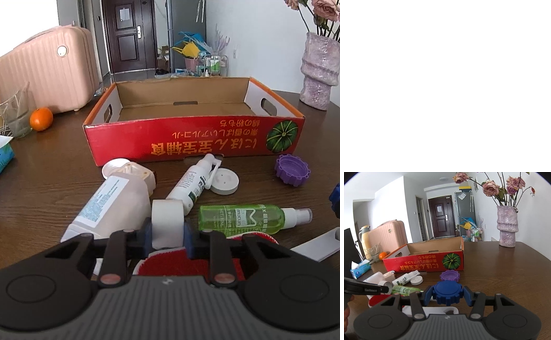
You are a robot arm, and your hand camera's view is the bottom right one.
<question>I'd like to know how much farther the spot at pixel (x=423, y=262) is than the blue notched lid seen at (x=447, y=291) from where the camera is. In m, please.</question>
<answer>~0.195 m</answer>
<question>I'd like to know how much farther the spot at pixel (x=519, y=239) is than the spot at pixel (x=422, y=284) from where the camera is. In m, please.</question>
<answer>~0.323 m</answer>
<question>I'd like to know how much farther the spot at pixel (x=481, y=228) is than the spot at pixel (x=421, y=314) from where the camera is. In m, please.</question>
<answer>~1.798 m</answer>
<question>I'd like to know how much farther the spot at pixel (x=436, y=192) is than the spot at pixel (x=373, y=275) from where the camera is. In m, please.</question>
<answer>~3.469 m</answer>
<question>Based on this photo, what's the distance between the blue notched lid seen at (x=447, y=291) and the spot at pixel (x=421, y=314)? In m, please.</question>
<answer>~0.066 m</answer>
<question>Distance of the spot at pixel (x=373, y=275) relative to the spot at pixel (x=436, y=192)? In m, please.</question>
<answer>~5.022 m</answer>
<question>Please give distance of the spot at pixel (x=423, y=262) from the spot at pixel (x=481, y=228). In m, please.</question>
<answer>~1.890 m</answer>
